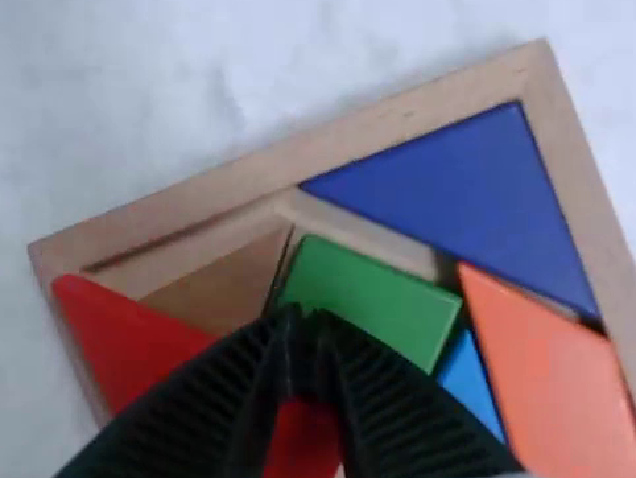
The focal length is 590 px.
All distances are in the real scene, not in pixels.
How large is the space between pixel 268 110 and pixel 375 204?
0.111 ft

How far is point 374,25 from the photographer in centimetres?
13.5

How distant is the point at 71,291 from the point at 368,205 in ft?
0.23

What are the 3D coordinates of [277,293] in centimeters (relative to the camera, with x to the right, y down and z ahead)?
(-0.9, 1.3, 13.9)

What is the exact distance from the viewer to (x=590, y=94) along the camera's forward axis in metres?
0.13

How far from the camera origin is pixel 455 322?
0.13 m

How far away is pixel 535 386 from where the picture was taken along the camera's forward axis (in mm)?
130

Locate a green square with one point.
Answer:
[370, 293]

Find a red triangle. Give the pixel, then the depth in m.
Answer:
(126,340), 0.138 m

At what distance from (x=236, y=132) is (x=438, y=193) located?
0.05 meters

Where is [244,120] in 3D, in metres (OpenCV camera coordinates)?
(-0.017, -0.028, 0.139)

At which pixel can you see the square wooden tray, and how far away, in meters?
[396,115], 0.130 meters

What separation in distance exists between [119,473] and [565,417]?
94 millimetres

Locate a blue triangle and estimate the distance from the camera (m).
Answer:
(449, 188), 0.128 m

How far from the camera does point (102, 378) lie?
14.0cm

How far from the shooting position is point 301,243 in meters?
0.14

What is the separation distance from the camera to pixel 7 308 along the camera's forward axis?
0.15m

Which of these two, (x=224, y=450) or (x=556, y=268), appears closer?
(x=224, y=450)

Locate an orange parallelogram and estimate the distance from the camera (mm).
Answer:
[548,373], 130 mm

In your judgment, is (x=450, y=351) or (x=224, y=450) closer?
(x=224, y=450)

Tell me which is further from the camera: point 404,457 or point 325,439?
point 325,439

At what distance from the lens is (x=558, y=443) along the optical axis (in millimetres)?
130
